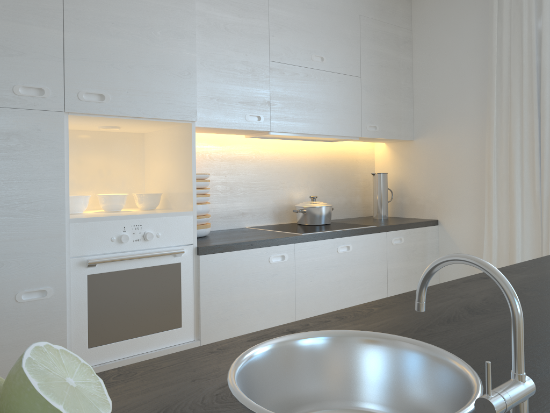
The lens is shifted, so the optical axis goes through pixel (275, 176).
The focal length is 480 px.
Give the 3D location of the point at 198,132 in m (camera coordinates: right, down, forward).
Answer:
(-0.45, -0.26, 2.77)

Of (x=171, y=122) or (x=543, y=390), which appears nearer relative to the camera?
(x=543, y=390)

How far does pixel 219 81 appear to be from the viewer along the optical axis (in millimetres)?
2588

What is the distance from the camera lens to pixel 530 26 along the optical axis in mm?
2925

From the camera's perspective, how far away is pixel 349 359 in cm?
96

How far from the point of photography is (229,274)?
237cm

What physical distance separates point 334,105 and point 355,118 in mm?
213

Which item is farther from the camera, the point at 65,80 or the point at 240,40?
the point at 240,40

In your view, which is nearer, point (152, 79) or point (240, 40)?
point (152, 79)

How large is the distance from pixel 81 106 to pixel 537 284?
1754 millimetres

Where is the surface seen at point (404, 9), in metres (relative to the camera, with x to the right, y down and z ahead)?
(0.99, -1.27, 3.62)

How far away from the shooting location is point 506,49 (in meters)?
3.05

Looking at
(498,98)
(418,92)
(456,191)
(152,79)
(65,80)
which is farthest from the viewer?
(418,92)

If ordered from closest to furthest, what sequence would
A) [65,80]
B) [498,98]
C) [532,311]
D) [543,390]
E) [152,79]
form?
[543,390] → [532,311] → [65,80] → [152,79] → [498,98]

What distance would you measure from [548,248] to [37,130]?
9.09 feet

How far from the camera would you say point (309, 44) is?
118 inches

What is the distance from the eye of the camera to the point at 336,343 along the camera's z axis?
38.0 inches

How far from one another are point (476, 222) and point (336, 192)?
1.02 metres

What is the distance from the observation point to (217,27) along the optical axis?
259 centimetres

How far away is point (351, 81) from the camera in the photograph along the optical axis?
3243 mm

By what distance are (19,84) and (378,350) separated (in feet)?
5.28

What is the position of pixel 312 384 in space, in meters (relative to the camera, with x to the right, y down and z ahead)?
(0.07, 0.41, 0.94)

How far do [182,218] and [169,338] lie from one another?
0.55 metres
